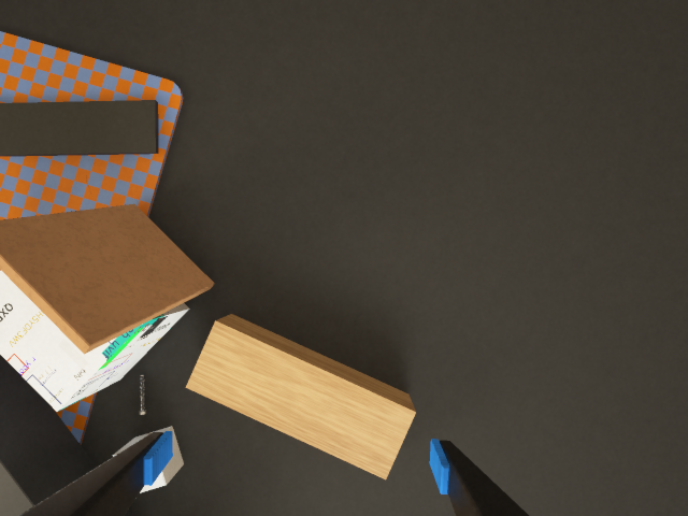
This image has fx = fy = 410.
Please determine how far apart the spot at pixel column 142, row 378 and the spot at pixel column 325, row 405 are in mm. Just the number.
129

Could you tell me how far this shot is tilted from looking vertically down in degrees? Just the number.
1

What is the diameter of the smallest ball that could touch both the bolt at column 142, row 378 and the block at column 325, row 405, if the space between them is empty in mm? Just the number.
41

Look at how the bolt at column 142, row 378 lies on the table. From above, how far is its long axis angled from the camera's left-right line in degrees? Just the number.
89

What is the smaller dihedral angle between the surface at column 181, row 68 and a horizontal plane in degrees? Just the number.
0

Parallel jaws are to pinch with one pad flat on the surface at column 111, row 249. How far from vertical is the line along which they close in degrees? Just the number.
72

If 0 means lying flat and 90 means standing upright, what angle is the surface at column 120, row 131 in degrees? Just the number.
0

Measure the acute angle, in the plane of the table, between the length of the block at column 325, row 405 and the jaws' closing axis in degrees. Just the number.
22

